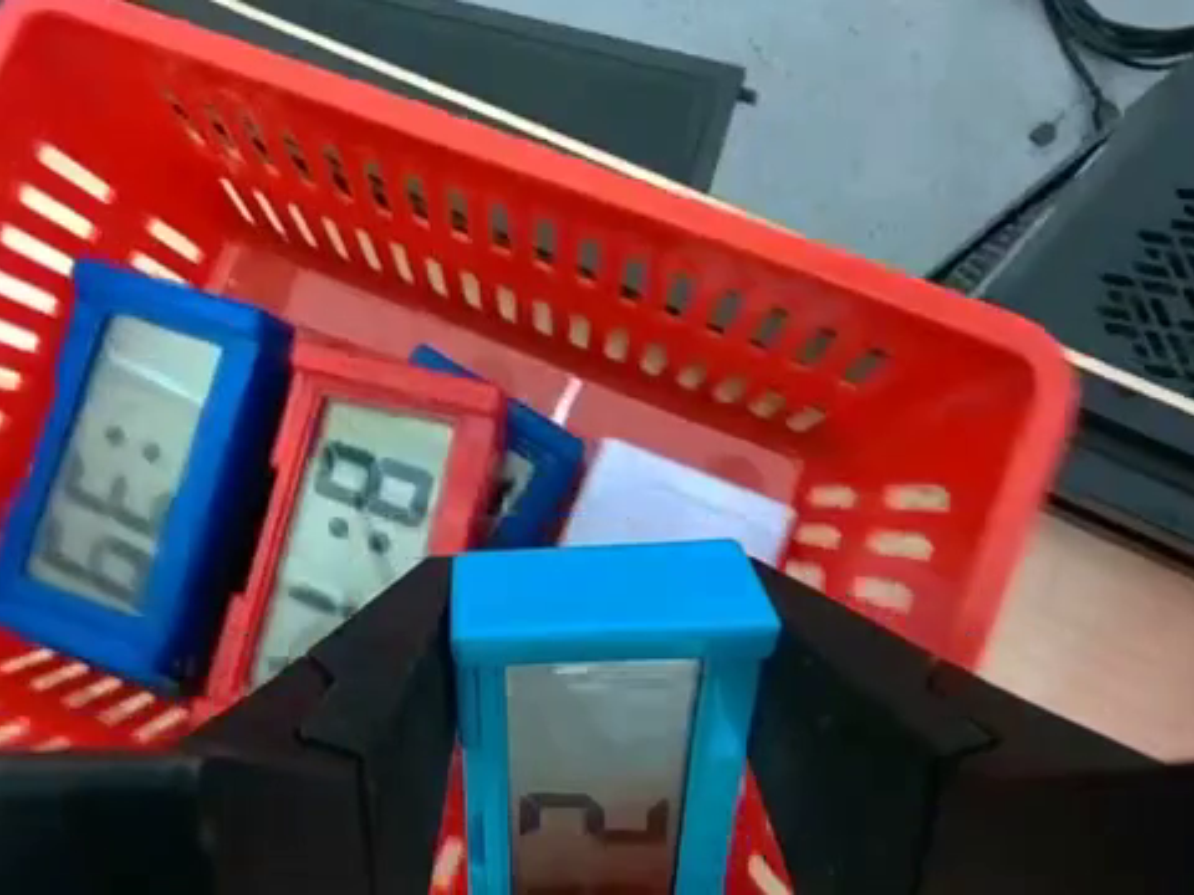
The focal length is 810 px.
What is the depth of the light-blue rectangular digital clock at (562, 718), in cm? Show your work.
Actual span ≈ 3.3 cm
Opposite edges: (461, 718), (749, 718)
Span in the image = 749 − 461 = 288 px
Depth = focal length × actual span ÷ span in the image = 810 × 3.3 ÷ 288 = 9.3 cm
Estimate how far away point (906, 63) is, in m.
1.042
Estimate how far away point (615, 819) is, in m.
0.099
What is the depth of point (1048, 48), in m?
1.024
